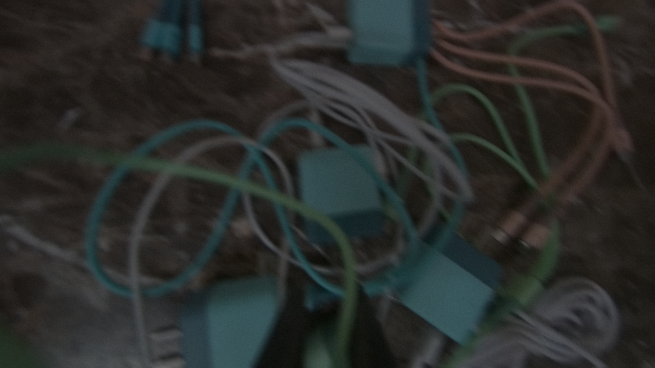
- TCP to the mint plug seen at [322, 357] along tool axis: 0.9 cm
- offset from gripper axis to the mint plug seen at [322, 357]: left 0.2 cm; down 5.4 cm
